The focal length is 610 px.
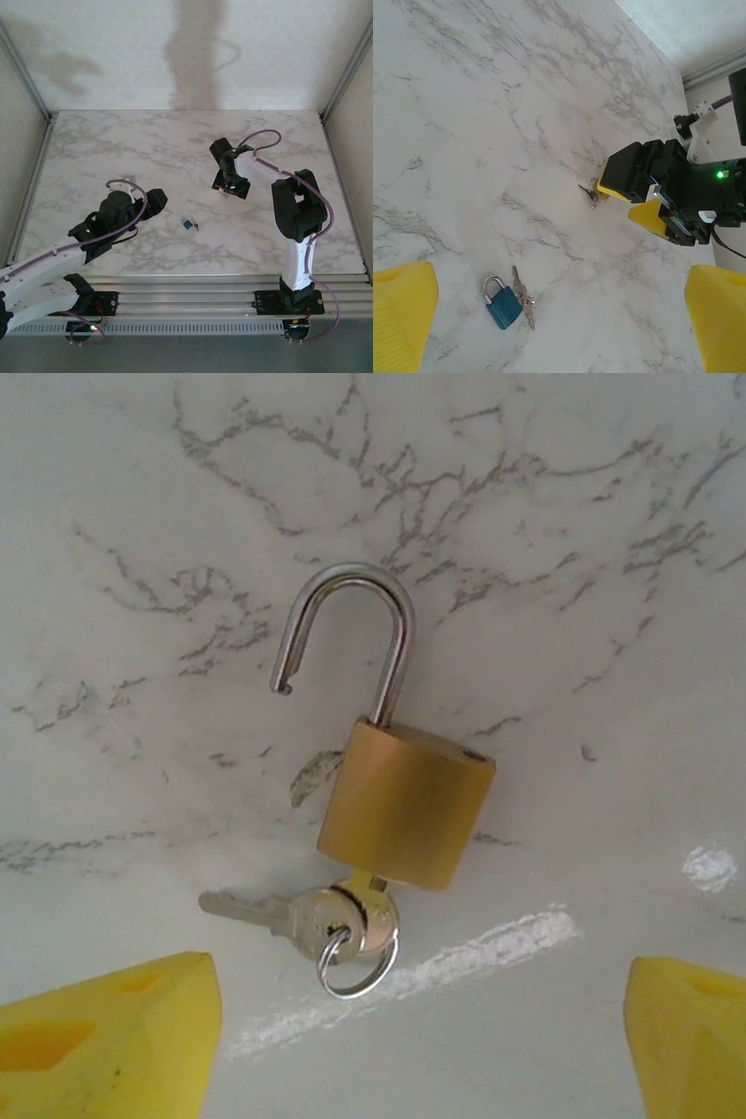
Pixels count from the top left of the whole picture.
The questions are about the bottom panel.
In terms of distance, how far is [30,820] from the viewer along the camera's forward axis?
117 mm

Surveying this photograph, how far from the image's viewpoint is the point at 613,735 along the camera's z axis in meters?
0.106

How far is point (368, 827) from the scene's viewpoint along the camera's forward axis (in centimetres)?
10.2

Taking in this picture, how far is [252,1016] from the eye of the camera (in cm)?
12.5

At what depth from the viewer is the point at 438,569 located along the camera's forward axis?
0.332 ft

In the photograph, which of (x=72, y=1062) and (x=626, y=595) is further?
(x=626, y=595)

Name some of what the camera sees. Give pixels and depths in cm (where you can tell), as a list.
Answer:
- key (367, 917): 11.2 cm
- ring (351, 966)
- brass padlock (404, 801): 10.0 cm

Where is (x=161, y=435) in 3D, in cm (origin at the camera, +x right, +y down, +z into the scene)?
(-3.3, -4.9, 9.9)

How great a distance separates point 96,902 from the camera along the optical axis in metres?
0.121

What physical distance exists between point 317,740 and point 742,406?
0.088m

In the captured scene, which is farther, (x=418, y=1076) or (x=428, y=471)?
(x=418, y=1076)

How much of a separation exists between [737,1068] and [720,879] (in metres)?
0.060

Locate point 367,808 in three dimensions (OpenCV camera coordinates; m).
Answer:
(-0.001, 0.010, 0.102)

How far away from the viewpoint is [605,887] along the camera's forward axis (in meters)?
0.114

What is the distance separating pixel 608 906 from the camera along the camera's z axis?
0.115m

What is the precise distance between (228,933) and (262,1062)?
0.031m

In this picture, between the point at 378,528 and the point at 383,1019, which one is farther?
the point at 383,1019
